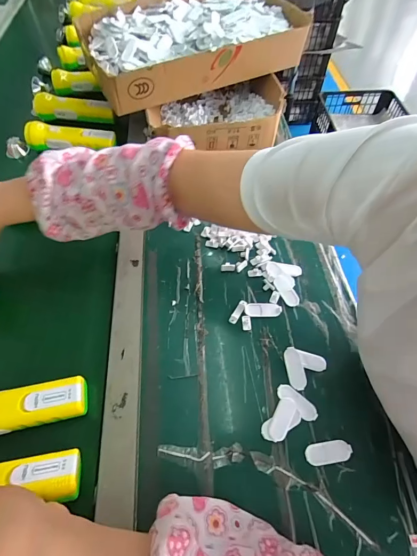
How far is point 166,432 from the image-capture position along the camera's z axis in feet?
1.135

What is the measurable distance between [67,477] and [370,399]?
0.340 metres

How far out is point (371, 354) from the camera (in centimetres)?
31.9

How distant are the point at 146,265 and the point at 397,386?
1.151 ft

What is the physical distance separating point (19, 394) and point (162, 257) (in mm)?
253

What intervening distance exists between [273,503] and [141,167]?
38.6cm

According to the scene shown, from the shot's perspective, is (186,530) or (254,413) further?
(254,413)

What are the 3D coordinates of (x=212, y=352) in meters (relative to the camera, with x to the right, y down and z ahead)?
(0.005, 0.096, 0.398)

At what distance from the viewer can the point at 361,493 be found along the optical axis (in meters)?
0.318

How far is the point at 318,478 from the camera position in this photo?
32.3cm

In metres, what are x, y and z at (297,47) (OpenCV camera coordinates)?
(0.178, -0.458, 0.615)

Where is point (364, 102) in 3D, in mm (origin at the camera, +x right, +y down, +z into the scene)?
(852, -957, 1690)

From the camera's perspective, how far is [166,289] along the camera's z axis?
449 millimetres

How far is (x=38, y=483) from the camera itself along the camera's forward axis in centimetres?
29.1

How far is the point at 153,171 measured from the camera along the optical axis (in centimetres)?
35.7

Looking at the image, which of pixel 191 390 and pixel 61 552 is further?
pixel 191 390

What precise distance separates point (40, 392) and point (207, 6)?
794 mm

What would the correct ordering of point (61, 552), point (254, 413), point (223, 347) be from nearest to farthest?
point (61, 552)
point (254, 413)
point (223, 347)

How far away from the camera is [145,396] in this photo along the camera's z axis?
1.193 ft

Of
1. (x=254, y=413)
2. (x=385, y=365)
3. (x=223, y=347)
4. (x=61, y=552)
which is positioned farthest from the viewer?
(x=223, y=347)

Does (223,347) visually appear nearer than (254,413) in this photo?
No

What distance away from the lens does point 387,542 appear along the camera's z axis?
29.8 centimetres

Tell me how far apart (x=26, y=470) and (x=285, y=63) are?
0.782 meters
